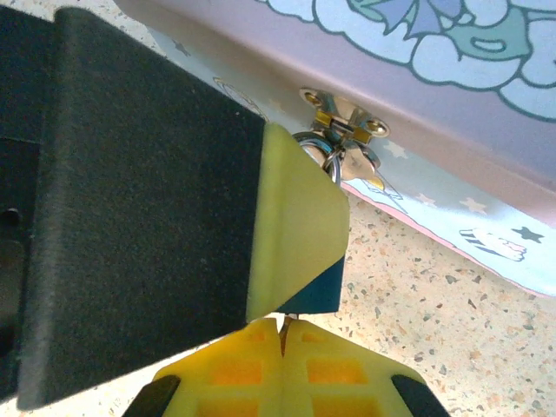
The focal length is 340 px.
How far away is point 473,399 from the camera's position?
13.1 cm

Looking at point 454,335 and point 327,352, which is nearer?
point 327,352

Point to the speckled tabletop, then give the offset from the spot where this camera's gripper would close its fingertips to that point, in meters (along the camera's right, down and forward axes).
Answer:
(417,330), offset (0.055, 0.014, 0.046)

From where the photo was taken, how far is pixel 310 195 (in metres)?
0.064

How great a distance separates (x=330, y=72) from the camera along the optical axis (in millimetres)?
80

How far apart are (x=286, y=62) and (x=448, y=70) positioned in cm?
3.7

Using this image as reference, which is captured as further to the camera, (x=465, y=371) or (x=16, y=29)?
(x=465, y=371)

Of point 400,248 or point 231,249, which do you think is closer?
point 231,249

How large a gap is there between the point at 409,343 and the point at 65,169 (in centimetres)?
14.1

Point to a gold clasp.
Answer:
(340, 117)

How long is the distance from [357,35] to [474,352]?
4.93 inches

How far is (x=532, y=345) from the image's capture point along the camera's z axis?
12.9 cm

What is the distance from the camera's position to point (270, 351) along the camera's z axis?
73 millimetres

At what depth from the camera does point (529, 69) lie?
0.215 ft

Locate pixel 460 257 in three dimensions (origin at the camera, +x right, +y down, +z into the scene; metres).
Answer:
(0.075, 0.019, 0.139)

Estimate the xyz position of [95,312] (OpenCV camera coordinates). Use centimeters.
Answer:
(-2.1, 1.2, 3.9)

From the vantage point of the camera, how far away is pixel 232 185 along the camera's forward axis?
0.052 metres

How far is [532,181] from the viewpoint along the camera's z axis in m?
0.063

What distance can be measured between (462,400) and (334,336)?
9.0cm
